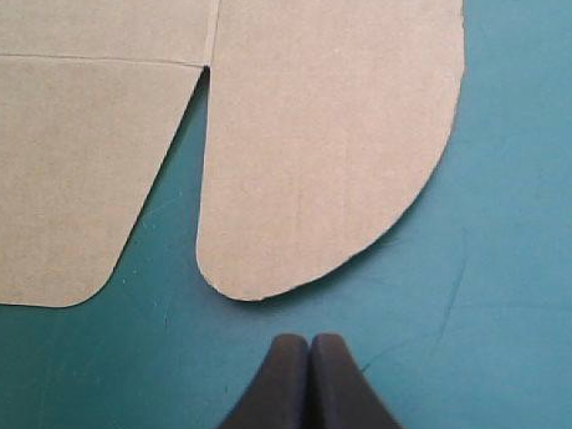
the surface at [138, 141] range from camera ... 0.227 meters
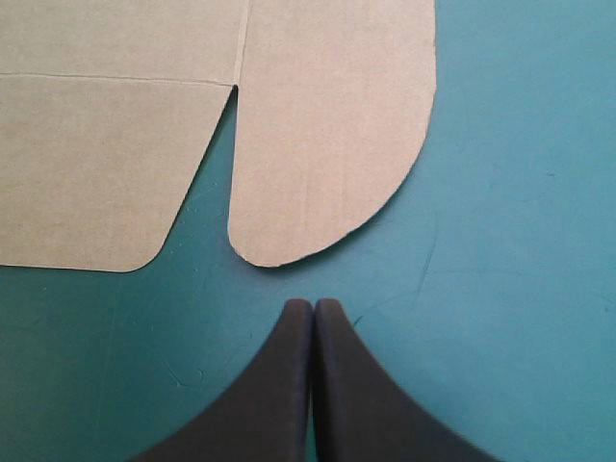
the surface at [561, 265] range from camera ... 0.201 meters
